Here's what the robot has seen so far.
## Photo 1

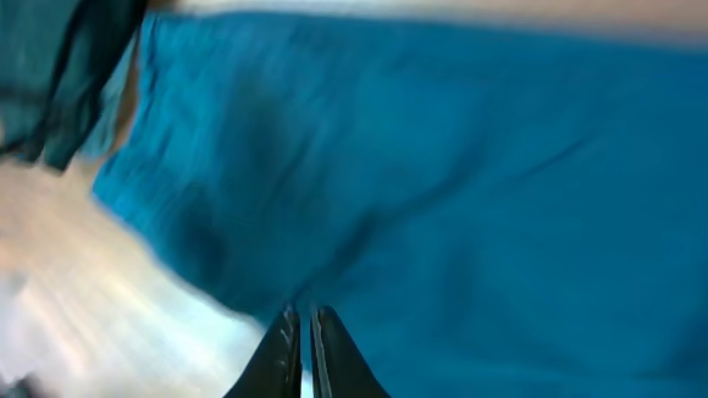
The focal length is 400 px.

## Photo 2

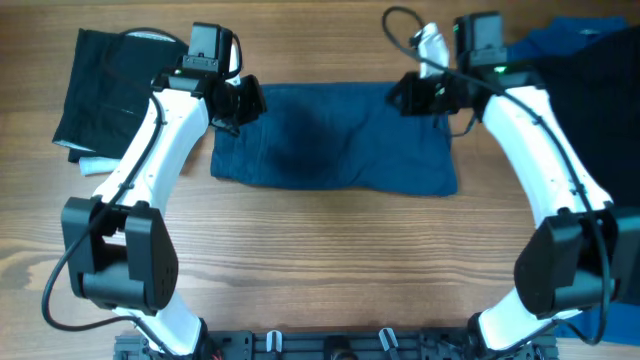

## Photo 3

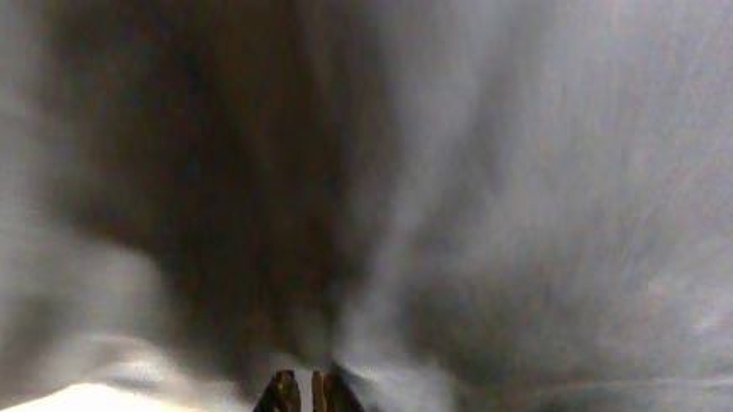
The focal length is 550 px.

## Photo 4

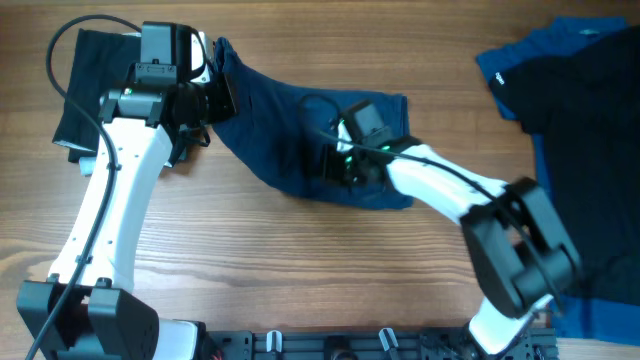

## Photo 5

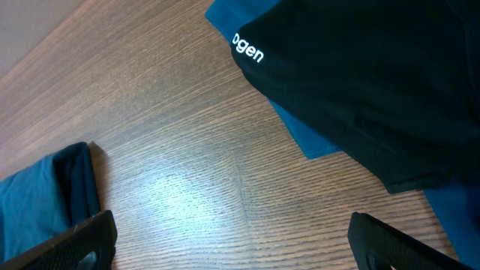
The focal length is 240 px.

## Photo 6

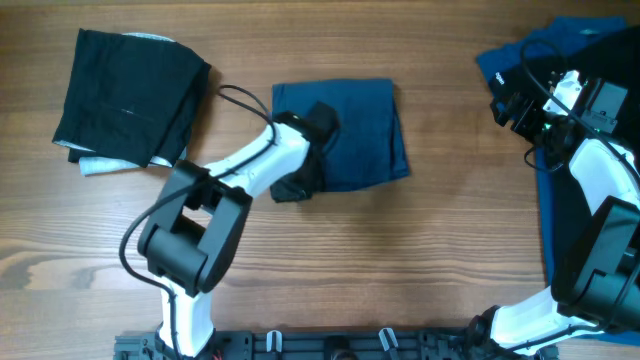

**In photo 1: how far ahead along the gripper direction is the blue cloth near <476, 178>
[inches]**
Approx. 5.3 inches

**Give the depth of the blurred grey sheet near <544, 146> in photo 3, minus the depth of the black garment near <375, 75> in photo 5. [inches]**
-2.1 inches

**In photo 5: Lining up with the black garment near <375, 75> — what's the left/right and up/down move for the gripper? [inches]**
3.1 inches right / 1.8 inches up

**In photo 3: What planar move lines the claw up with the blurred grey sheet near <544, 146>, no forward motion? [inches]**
1.4 inches right / 1.7 inches up

